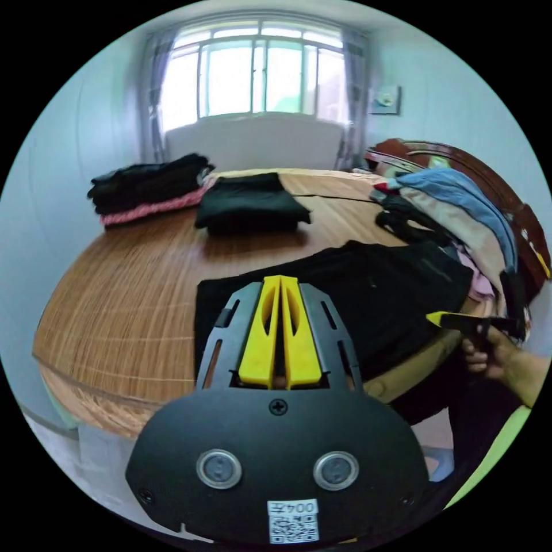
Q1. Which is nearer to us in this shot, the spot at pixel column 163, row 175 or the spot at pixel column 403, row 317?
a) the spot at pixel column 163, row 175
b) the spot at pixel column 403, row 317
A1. b

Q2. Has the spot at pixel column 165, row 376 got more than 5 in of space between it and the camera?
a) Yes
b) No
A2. a

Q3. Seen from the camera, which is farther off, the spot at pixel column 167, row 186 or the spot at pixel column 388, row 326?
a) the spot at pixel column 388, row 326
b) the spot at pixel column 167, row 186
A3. b

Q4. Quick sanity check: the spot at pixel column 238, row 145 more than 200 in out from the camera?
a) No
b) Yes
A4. a

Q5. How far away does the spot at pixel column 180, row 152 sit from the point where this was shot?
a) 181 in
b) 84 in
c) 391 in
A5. b

